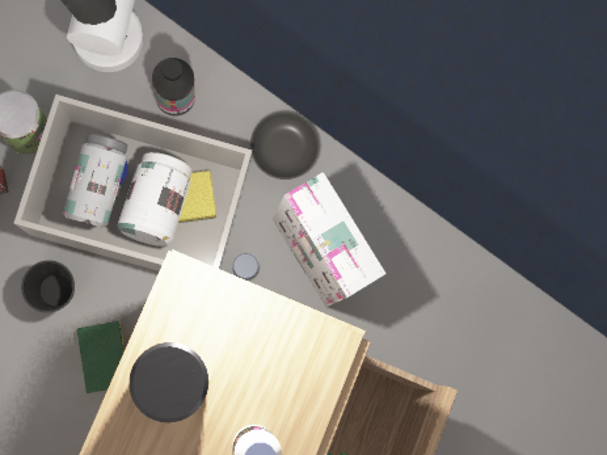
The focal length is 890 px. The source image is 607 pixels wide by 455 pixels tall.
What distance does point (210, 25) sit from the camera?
7.968 feet

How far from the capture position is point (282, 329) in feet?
3.096

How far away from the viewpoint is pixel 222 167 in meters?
1.423

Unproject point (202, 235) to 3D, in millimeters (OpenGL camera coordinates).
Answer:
(-161, -12, -1403)

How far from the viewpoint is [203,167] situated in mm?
1420

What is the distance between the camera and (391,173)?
7.947 feet

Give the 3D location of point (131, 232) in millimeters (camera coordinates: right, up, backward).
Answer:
(-254, -8, -1300)

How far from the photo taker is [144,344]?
36.43 inches

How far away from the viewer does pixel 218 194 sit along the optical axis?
1.416 metres

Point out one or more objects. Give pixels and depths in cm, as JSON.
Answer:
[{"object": "bottle", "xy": [173, 87], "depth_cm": 131.8}, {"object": "cylinder", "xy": [245, 266], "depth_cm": 137.8}]

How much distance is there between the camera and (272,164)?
1.431 meters
